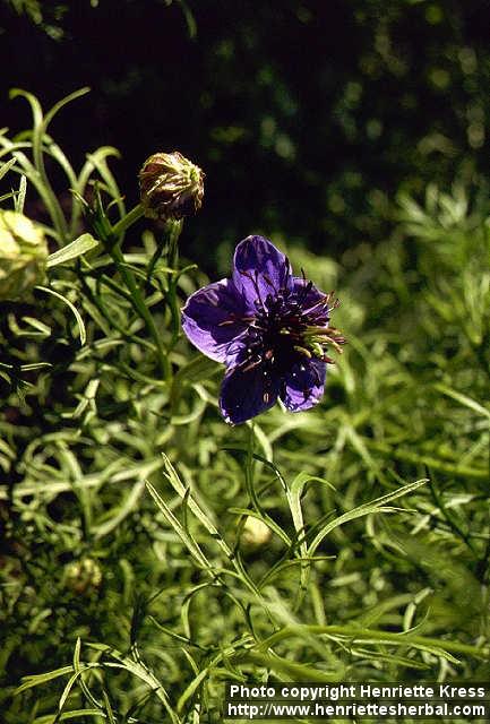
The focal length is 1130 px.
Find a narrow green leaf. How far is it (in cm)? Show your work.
Location: (72, 309)
Edge pixels: (46, 286), (86, 339)
Span in the image = √((86 - 46)² + (339 - 286)²) = 66 px
Physical span ≈ 1.4 cm
Distance from the camera = focal length × physical span / span in the image = 1130 × 1.4 / 66 = 24.0 cm
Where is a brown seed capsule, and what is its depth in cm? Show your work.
Location: (170, 187)
Edge pixels: (160, 153), (180, 217)
Span in the image = √((180 - 160)² + (217 - 153)²) = 67 px
Physical span ≈ 1.5 cm
Distance from the camera = focal length × physical span / span in the image = 1130 × 1.5 / 67 = 25.3 cm
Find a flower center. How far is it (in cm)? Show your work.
Location: (289, 330)
Edge pixels: (239, 365), (335, 300)
Span in the image = √((335 - 239)² + (365 - 300)²) = 116 px
Physical span ≈ 2.7 cm
Distance from the camera = focal length × physical span / span in the image = 1130 × 2.7 / 116 = 26.3 cm
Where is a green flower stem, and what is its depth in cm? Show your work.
Location: (135, 287)
Edge pixels: (119, 222), (169, 382)
Span in the image = √((169 - 119)² + (382 - 222)²) = 168 px
Physical span ≈ 3.8 cm
Distance from the camera = focal length × physical span / span in the image = 1130 × 3.8 / 168 = 25.6 cm
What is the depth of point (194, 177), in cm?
24.7
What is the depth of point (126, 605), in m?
0.30
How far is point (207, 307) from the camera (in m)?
0.26
